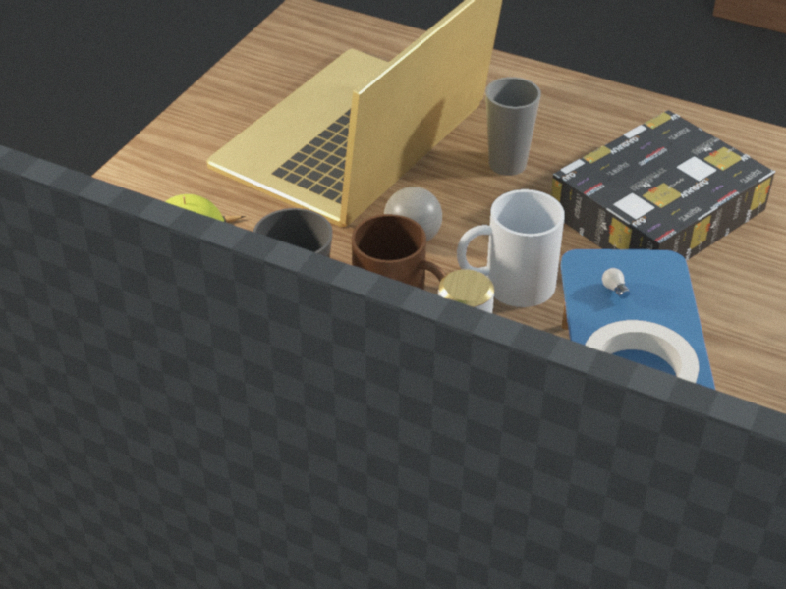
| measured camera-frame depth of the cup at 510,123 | 1.55 metres |
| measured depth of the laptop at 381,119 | 1.47 metres |
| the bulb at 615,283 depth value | 1.31 metres |
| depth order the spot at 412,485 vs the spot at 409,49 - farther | The spot at 409,49 |
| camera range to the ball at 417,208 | 1.47 metres |
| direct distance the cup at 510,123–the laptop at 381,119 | 0.17 metres |
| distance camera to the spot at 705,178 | 1.51 metres |
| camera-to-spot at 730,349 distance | 1.39 metres |
